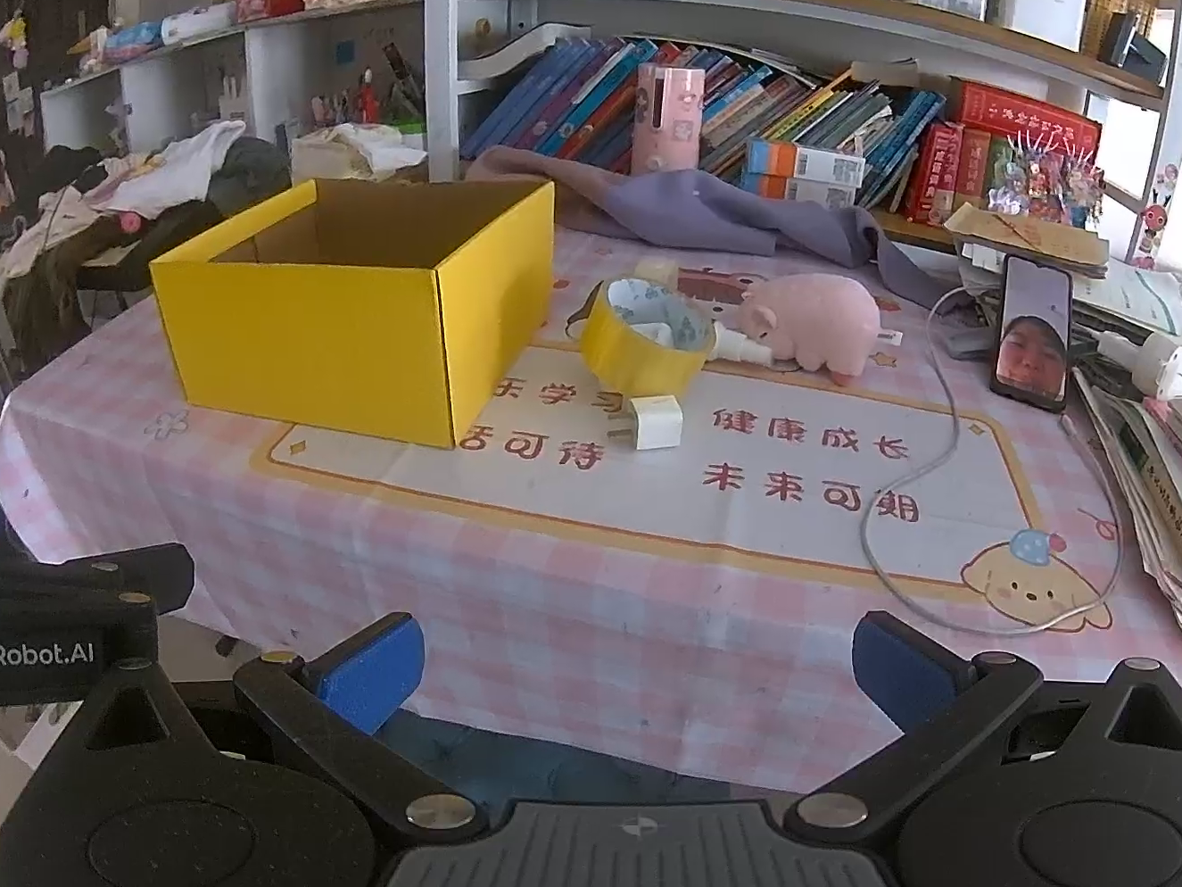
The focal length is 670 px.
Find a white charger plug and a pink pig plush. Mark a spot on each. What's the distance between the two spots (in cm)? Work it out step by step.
White charger plug: pixel (652, 424), depth: about 40.1 cm
Pink pig plush: pixel (814, 325), depth: about 47.9 cm
Offset in the image plane: about 14.7 cm
Depth offset = 47.9 - 40.1 = 7.8 cm
Total distance = sqrt(offset in the image plane^2 + depth offset^2) = sqrt(14.7^2 + 7.8^2) = 16.6 cm
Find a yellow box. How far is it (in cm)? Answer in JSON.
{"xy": [353, 320], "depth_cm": 35.3}
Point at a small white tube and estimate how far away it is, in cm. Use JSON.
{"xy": [741, 351], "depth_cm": 49.4}
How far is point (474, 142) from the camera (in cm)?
86.1
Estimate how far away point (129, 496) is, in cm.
40.7
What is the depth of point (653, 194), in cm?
69.5
